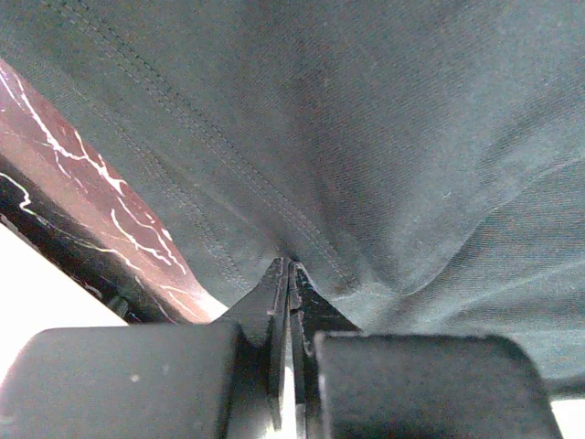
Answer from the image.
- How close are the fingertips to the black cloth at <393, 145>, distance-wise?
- Approximately 2.7 inches.
